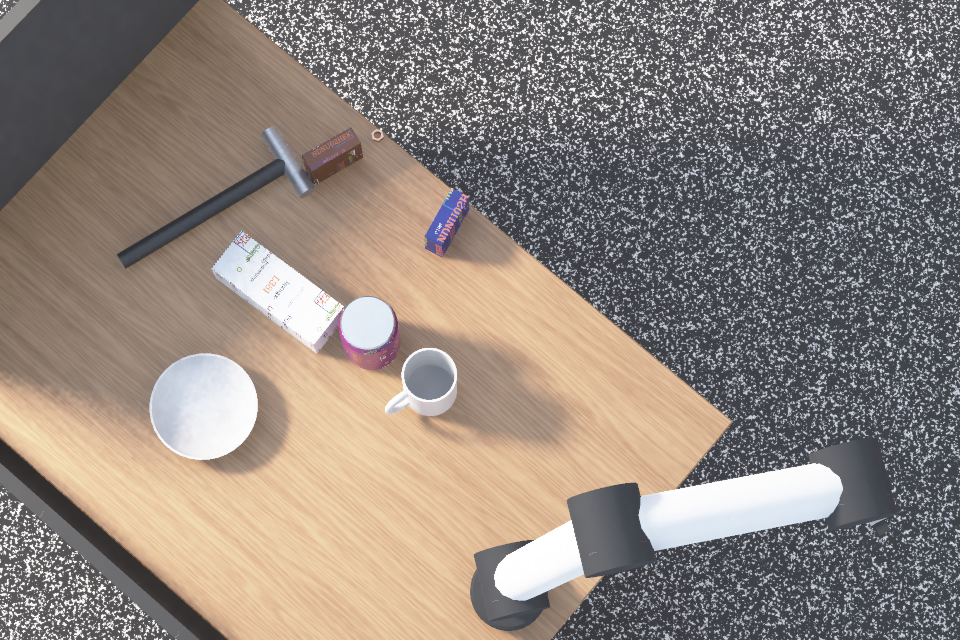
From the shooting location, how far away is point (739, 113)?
12.367ft

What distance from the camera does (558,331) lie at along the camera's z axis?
282.4 cm

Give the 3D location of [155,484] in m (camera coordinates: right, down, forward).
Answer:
(-0.455, 0.231, 2.772)

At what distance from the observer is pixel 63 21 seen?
258.5 centimetres

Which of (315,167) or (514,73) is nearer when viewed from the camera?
(315,167)

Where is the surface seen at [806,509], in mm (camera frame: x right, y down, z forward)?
(366, 213, 2217)

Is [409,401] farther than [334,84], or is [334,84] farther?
[334,84]

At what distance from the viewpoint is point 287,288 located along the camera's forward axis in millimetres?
2770

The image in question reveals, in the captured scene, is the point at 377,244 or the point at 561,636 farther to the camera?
the point at 561,636

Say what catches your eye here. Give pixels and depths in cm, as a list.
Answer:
- box [447, 222]: 278.5 cm

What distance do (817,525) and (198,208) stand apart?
54.46 inches

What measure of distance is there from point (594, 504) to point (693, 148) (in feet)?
5.569

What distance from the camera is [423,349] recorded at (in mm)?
2701

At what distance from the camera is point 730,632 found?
3.559 metres

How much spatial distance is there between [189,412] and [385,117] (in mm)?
1123

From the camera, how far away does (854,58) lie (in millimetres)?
3795

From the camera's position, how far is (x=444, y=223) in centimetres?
278.5

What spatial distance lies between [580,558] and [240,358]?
2.616 ft
